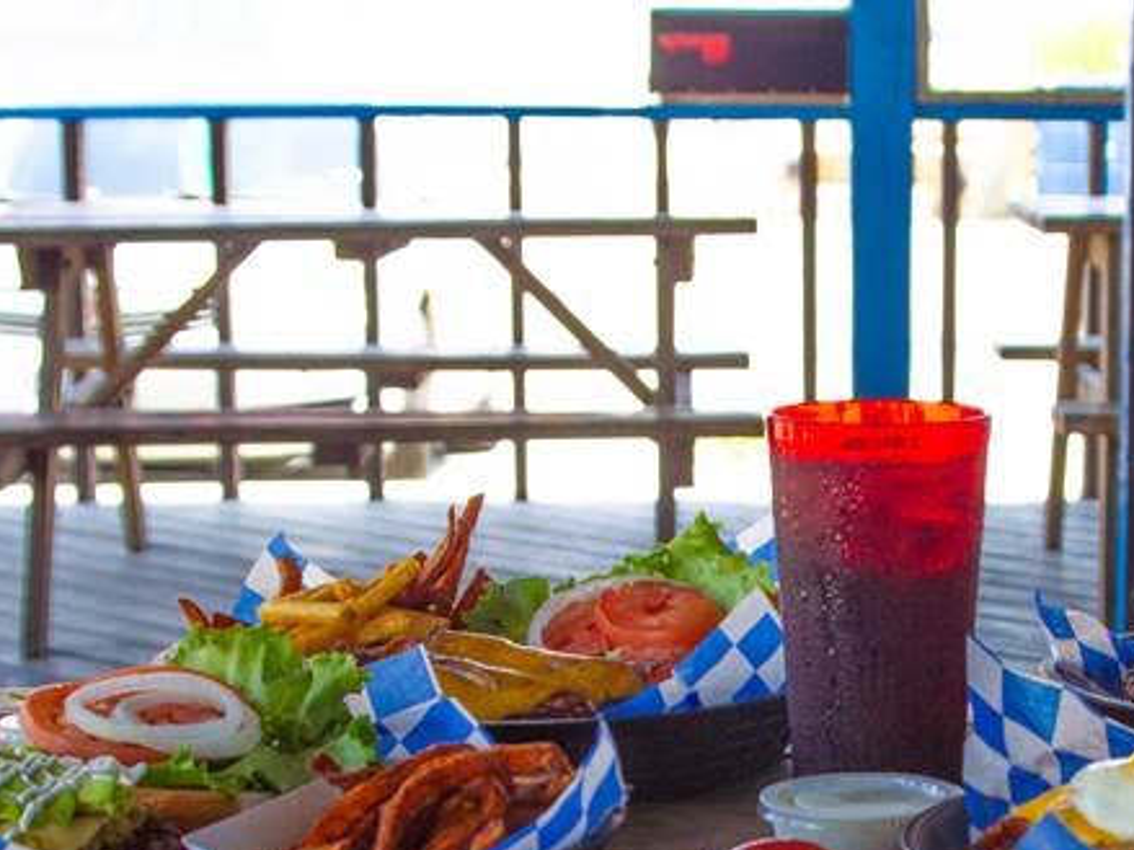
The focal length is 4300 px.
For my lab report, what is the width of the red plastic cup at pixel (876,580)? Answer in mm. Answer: roughly 75 millimeters
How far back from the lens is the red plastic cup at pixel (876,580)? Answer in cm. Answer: The depth is 160.7 centimeters.
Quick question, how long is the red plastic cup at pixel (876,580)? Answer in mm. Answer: I'd put the red plastic cup at pixel (876,580) at 138 millimeters.
